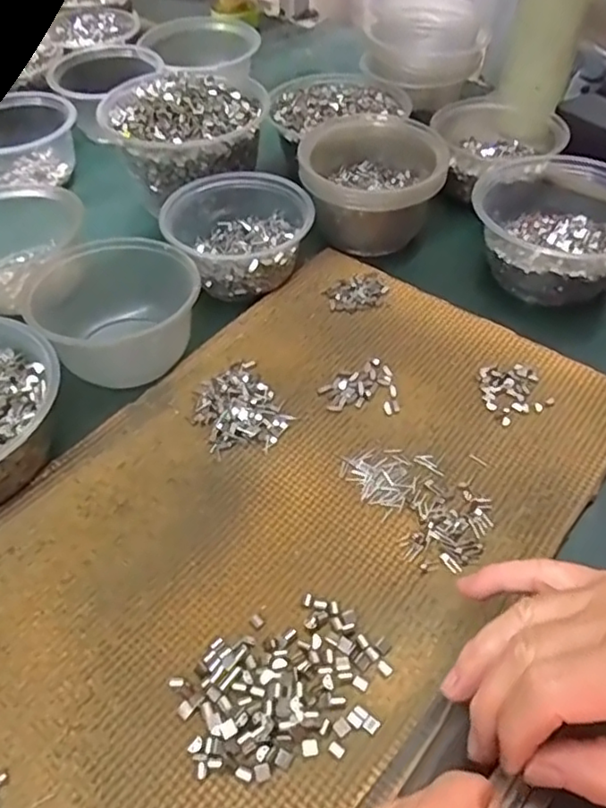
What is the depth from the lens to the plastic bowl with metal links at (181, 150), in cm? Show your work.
Edge pixels: (125, 160), (265, 89)
True size parallel to the image plane ~ 14.1 cm
Apparent size = sqrt((265 - 125)**2 + (160 - 89)**2) = 157 px
Focal length ~ 620 px
Distance from the camera = focal length * true size / apparent size = 620 * 14.1 / 157 = 55.7 cm
